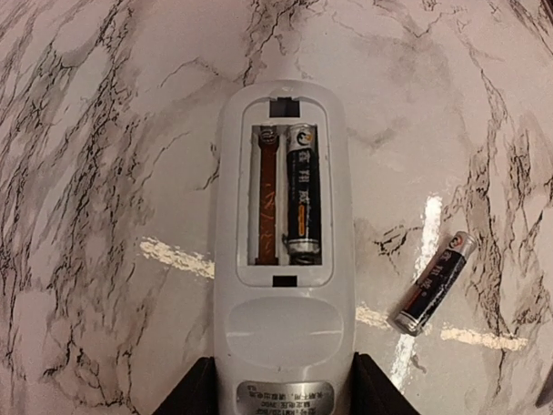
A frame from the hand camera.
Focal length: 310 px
Give me the range from the camera to the white remote control at [283, 288]. Measure in centimetres.

I'd estimate 8.4 cm.

If I'm looking through this camera, how far away is the point at [94, 369], in centimetres?

9.6 cm, roughly.

checking depth order, the point at [501, 143] or the point at [288, 278] nearer the camera?

The point at [288, 278] is closest.

Distance of the point at [350, 236] from the lens, in centimetres?

Approximately 9.3 cm.

How far away does the point at [371, 247] sit from the point where this was shot, in centimetres?

Close to 10.7 cm.

Judge whether the point at [484, 116] lies more than 6 cm away from the camera. True or false?

True.

